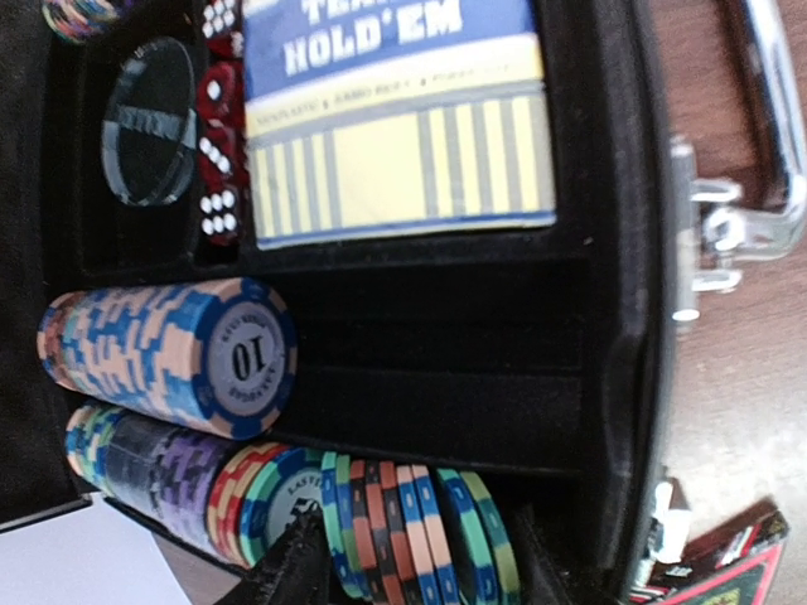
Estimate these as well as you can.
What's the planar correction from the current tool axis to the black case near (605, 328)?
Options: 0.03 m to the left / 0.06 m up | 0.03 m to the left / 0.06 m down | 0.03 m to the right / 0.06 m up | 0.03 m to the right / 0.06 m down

0.03 m to the right / 0.06 m up

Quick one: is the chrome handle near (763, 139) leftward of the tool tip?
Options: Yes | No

No

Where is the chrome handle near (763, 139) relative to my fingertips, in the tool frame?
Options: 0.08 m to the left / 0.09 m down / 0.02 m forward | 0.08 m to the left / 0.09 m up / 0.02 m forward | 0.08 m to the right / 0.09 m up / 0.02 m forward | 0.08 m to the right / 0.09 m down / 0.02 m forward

0.08 m to the right / 0.09 m up / 0.02 m forward

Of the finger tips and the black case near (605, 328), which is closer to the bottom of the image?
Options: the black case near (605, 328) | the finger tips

the finger tips

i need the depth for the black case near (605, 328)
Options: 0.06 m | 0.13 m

0.06 m

